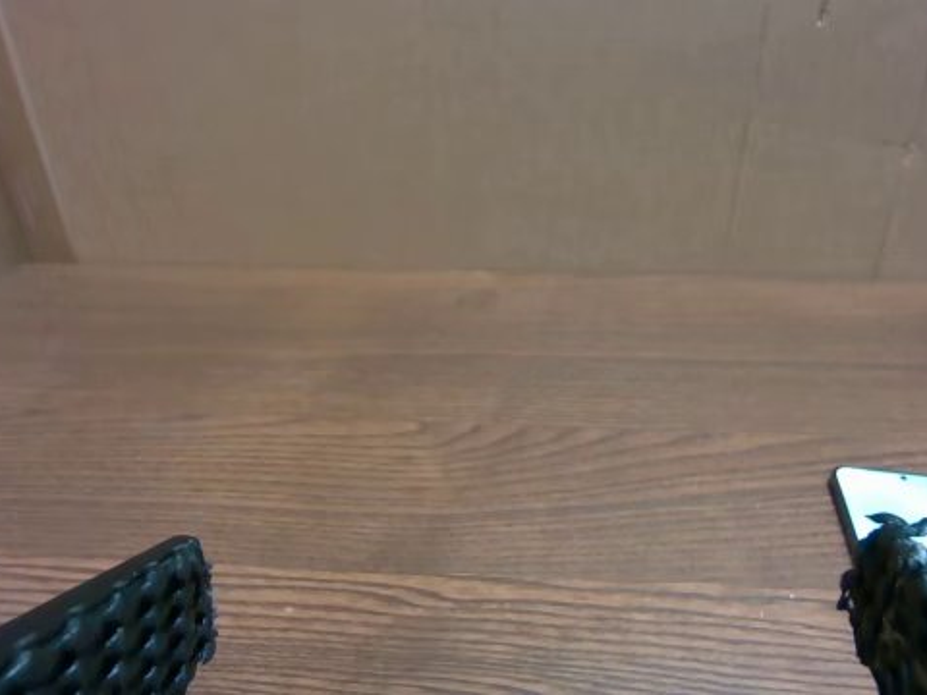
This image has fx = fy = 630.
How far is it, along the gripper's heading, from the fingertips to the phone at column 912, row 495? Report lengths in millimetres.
196 millimeters
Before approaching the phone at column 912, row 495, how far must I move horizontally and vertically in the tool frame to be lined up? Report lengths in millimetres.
215 millimeters right, 146 millimeters down
